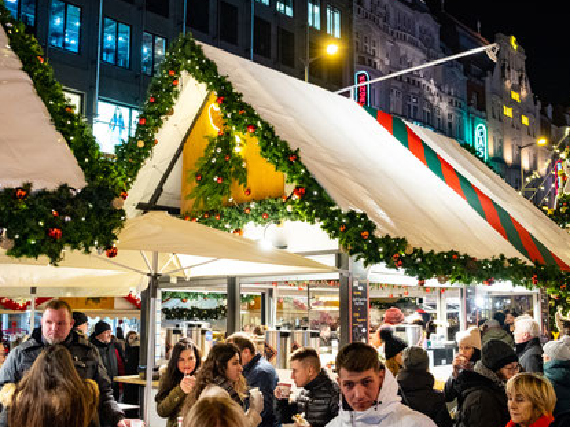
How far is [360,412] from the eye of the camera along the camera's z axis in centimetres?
343

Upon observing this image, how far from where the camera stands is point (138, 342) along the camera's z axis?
1213 cm

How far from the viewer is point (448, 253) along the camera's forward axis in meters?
8.18

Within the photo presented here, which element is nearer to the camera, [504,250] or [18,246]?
[18,246]

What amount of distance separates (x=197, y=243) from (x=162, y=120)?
397 cm

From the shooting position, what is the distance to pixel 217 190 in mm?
9918

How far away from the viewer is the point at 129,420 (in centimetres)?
566

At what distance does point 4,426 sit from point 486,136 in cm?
5255

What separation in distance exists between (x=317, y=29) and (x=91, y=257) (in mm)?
29728

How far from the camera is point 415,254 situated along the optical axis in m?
7.79

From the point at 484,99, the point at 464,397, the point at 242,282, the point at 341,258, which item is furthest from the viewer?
the point at 484,99

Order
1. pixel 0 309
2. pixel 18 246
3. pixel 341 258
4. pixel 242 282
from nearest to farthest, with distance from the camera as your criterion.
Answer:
pixel 18 246
pixel 341 258
pixel 242 282
pixel 0 309

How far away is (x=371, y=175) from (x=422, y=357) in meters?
3.41

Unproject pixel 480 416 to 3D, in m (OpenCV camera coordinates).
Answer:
(1.38, 1.44, 4.41)

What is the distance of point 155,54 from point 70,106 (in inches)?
809

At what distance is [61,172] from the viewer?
249 inches

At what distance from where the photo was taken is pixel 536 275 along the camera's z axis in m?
9.81

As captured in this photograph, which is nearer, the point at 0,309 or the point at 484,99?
the point at 0,309

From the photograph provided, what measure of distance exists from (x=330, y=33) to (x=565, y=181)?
2183 centimetres

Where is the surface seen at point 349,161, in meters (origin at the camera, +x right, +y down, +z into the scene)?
(0.88, -0.71, 8.62)

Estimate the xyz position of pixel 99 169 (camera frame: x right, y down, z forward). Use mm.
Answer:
(-1937, -457, 6670)

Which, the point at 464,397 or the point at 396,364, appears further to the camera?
the point at 396,364

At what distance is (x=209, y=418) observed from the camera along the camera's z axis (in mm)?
2726
